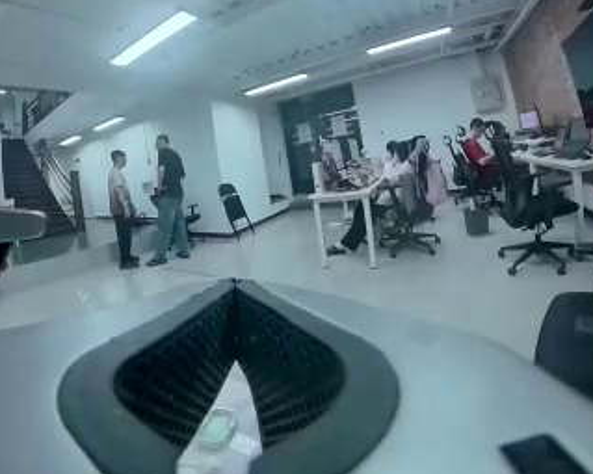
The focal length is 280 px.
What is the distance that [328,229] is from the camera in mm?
4384

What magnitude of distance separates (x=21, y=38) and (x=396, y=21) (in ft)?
15.872

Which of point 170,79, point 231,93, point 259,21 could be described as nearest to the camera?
point 259,21

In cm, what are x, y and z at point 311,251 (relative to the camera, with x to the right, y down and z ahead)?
(18.0, 18.0, 352.1)

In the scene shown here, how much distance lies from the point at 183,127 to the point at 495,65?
545.8cm

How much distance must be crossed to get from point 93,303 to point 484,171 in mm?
4644

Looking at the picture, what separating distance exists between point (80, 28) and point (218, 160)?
9.186 feet

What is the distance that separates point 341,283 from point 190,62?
11.721ft

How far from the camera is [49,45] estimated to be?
185.9cm

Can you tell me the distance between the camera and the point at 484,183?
3.365 m

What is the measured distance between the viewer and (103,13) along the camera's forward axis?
66.51 inches

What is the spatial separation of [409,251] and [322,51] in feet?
10.306

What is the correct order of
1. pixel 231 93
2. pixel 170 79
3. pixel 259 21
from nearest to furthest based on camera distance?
pixel 259 21
pixel 170 79
pixel 231 93

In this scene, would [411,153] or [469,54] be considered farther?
[469,54]

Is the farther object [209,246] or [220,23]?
[209,246]

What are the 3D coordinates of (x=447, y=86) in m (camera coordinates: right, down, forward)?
(2.686, -2.348, 4.179)

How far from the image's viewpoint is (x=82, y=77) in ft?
9.108

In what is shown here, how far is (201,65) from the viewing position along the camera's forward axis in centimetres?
357.0

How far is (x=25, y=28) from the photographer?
1.430m

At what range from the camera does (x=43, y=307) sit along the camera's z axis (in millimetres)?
2217

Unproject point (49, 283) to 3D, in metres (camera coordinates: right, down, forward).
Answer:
(-2.996, 0.809, 2.822)

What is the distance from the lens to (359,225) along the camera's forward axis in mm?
3221

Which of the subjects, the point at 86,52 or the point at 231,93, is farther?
the point at 231,93
